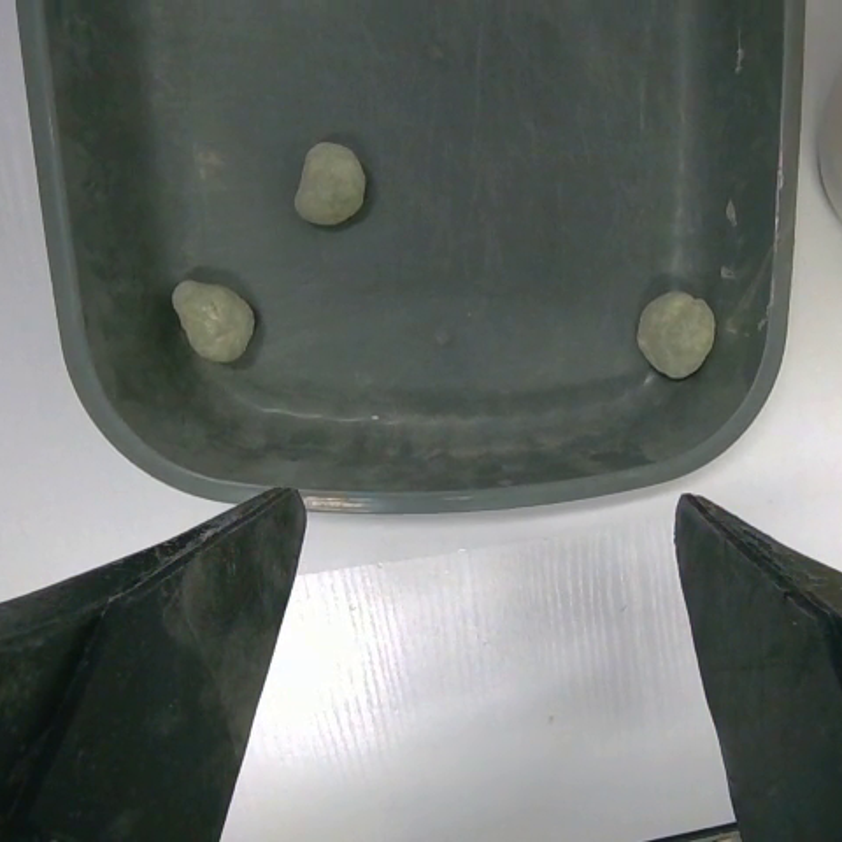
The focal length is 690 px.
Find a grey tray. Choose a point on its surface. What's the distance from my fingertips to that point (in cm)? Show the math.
Where the fingertips would meet: at (518, 512), depth ≈ 14.9 cm
Grey tray: at (576, 158), depth ≈ 30.1 cm
Ahead = object depth - fingertip depth = 30.1 - 14.9 = 15.2 cm
Right of the fingertips ≈ 2.6 cm
Down from the fingertips ≈ -13.6 cm
Distance = sqrt(ahead^2 + right^2 + down^2) = sqrt(15.2^2 + 2.6^2 + (-13.6)^2) = 20.6 cm
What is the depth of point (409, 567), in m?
0.316
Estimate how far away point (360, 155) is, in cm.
28.9
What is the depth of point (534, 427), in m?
0.308
